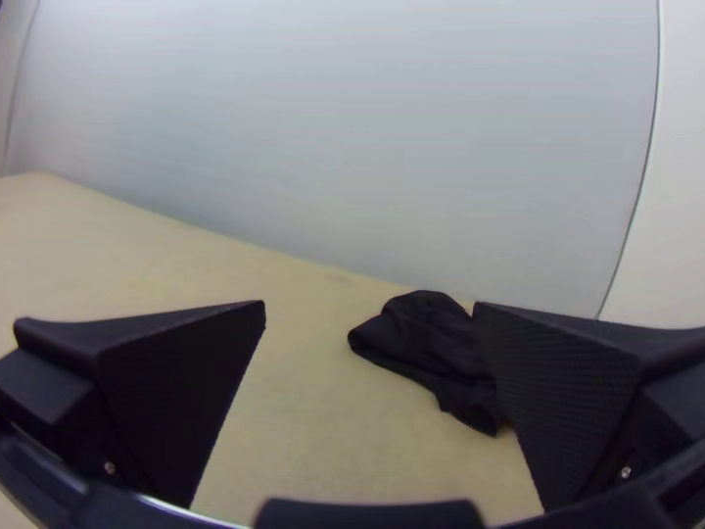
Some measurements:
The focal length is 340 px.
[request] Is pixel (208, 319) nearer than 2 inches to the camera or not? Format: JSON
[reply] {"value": false}
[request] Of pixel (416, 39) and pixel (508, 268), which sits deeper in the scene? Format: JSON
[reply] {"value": "pixel (508, 268)"}
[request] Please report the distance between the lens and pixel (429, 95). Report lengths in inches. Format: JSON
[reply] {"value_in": 20.6}
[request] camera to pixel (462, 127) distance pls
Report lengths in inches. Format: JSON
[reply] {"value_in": 21.1}
